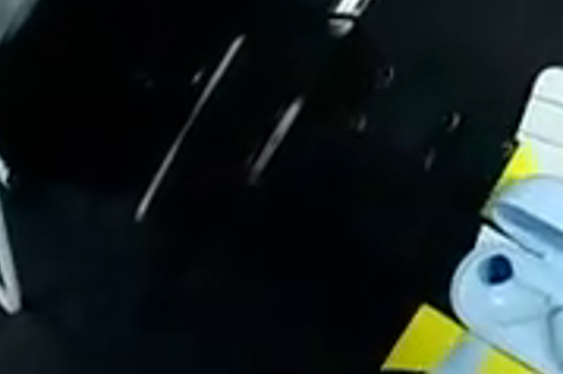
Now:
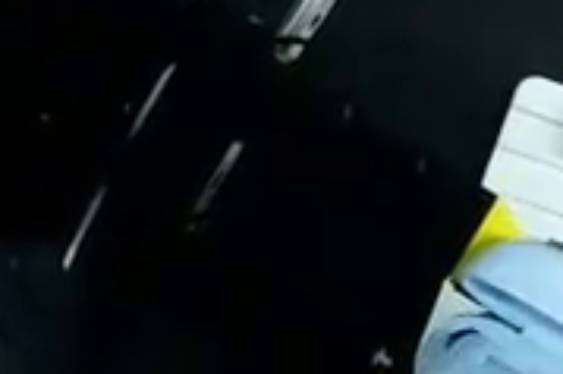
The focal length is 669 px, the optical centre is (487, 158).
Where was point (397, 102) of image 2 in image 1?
[427, 93]
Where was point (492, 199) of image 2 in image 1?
[513, 147]
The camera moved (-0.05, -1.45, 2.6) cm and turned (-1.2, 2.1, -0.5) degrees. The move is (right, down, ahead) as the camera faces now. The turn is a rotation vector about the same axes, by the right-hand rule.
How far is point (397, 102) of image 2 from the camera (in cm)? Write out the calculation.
Same point in image 1: (427, 93)
Lens distortion: small
Corrected for the turn = (427, 93) rotated by (1.2, -2.1, 0.5) degrees = (403, 78)
Parallax in y = 78 - 102 = -24 px
Pixels from centre = 78 - 158 = -80 px
Depth = (focal length * move down - pixels from centre * move ahead) / parallax = (669 * (-1.45) - (-80) * 2.6) / (-24) = (-970.05 - (-208)) / (-24) = -762.05 / (-24) = 31.8 cm
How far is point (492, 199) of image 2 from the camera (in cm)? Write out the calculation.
Same point in image 1: (513, 147)
Lens distortion: small
Corrected for the turn = (513, 147) rotated by (1.2, -2.1, 0.5) degrees = (489, 133)
Parallax in y = 133 - 199 = -66 px
Pixels from centre = 133 - 158 = -25 px
Depth = (focal length * move down - pixels from centre * move ahead) / parallax = (669 * (-1.45) - (-25) * 2.6) / (-66) = (-970.05 - (-65)) / (-66) = -905.05 / (-66) = 13.7 cm
